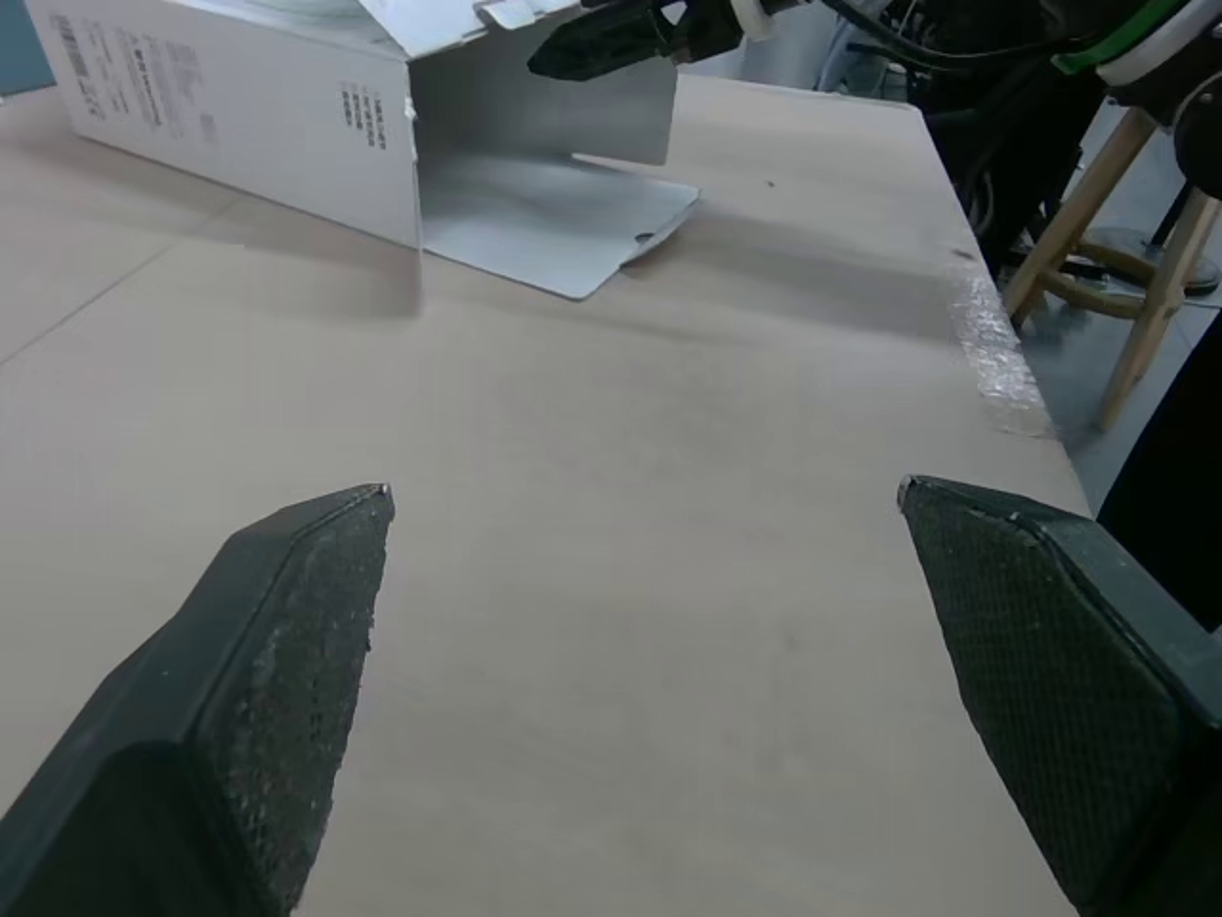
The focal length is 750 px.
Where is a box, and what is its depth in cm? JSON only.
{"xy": [396, 119], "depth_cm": 31.1}
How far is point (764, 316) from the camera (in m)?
0.340
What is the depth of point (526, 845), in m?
0.152
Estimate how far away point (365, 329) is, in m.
0.301
